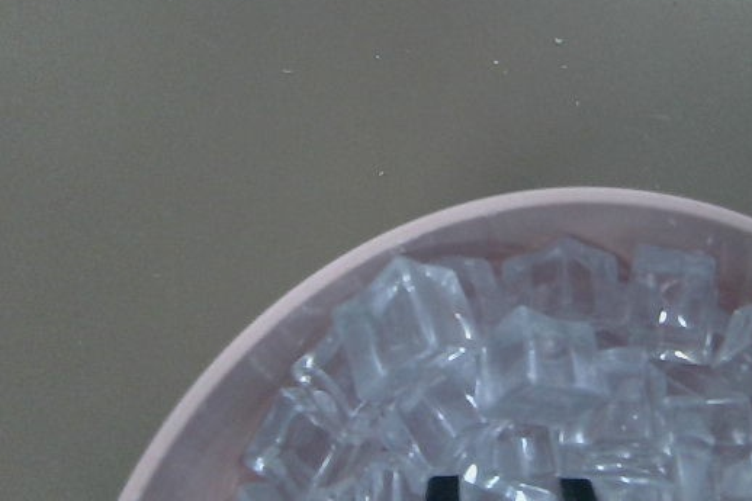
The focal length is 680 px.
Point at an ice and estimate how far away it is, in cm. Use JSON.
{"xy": [537, 378], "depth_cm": 15.9}
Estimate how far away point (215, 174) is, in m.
0.23
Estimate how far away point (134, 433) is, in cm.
21.3
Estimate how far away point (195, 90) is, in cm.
23.5
